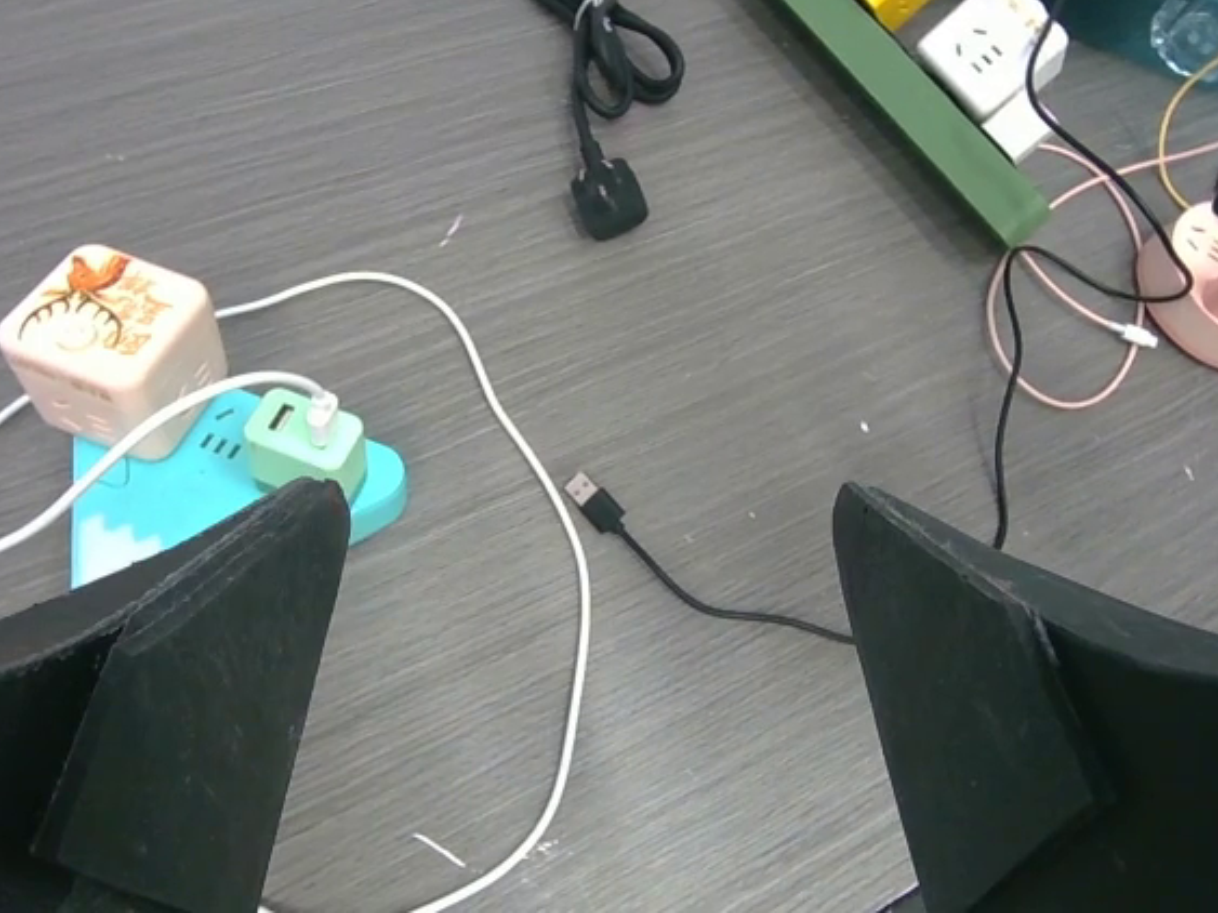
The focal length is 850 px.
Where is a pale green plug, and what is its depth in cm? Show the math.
Location: (303, 444)
Opposite edges: (246, 434), (365, 453)
Size in the image = √((365 - 246)² + (453 - 434)²) = 121 px
True size ≈ 4.3 cm
Distance from the camera = focal length · true size / size in the image = 850 · 4.3 / 121 = 30.2 cm
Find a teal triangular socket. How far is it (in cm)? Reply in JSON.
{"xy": [371, 500], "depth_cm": 35.5}
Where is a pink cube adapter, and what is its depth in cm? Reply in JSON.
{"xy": [109, 340], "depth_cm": 30.5}
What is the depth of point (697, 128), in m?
0.500
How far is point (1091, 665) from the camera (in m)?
0.074
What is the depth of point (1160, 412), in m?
0.470
